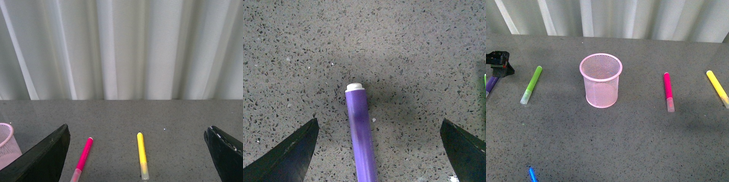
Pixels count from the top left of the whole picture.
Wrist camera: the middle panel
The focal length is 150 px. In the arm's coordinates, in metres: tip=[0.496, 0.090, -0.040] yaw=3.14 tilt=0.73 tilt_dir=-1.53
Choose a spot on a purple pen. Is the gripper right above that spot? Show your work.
Purple pen: at (360, 140)
Where the gripper would land: (375, 125)
Offset right in the image ~ -0.012 m
Offset up in the image ~ -0.012 m
Image right, in the arm's axes = (cos(yaw), sin(yaw)) = (cos(3.14), sin(3.14)) = (-1.000, 0.002)
Image up, in the arm's axes = (-sin(yaw), cos(yaw)) = (-0.002, -1.000)
Move = offset right * image right + offset up * image up = -0.012 * (-1.000, 0.002) + (-0.012) * (-0.002, -1.000) = (0.012, 0.012) m
New position = tip + move = (0.496, 0.090) + (0.012, 0.012) = (0.508, 0.102) m
Length of the move = sqrt(0.012**2 + 0.012**2) = 0.017 m
Lined up (within 0.02 m)? 0.017 < 0.02, so yes
